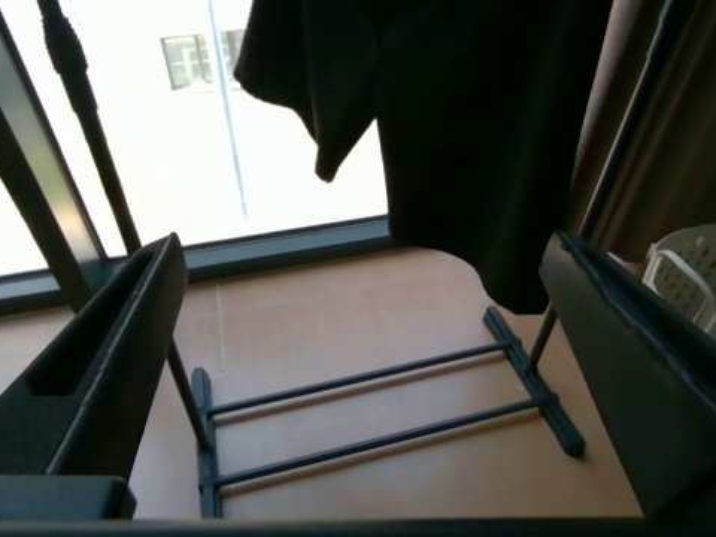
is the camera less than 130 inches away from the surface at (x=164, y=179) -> Yes
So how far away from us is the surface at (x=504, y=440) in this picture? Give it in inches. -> 41.7
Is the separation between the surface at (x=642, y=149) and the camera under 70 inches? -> Yes
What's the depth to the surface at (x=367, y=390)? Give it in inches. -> 44.6
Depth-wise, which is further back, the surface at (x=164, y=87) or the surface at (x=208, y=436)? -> surface at (x=164, y=87)
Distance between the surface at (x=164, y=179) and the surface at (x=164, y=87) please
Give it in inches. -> 10.2
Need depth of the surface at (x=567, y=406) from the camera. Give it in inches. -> 44.4
